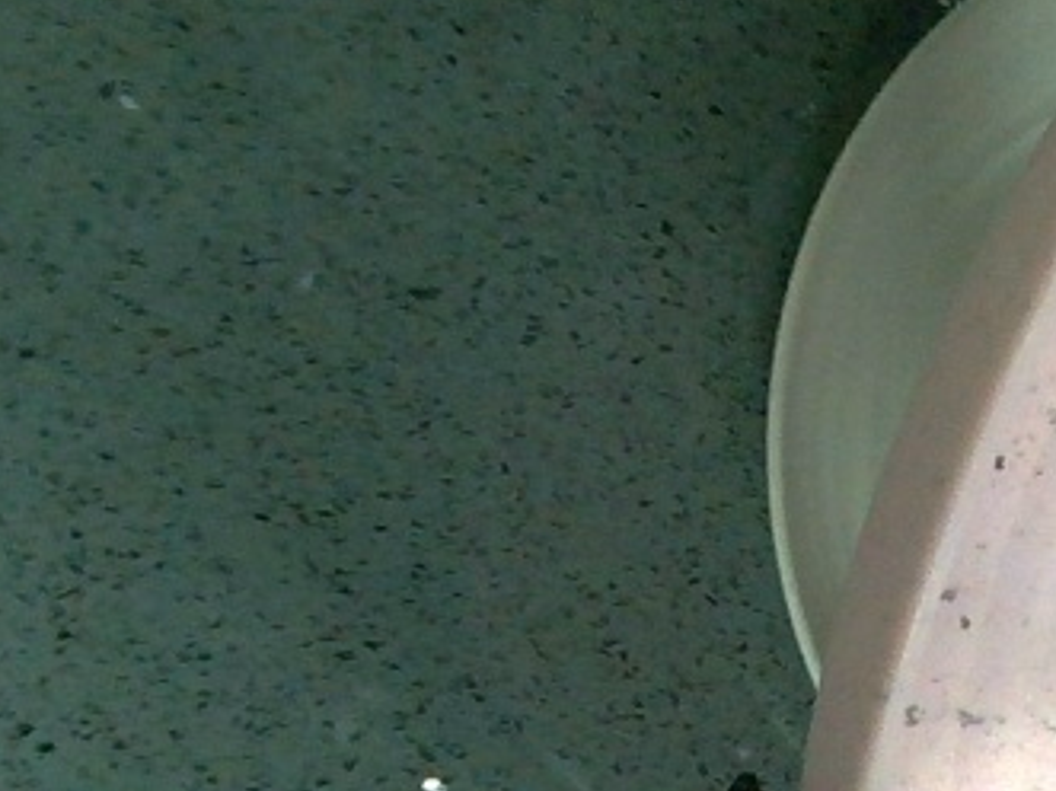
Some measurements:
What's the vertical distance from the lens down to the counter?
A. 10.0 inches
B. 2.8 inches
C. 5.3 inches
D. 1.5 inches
A.
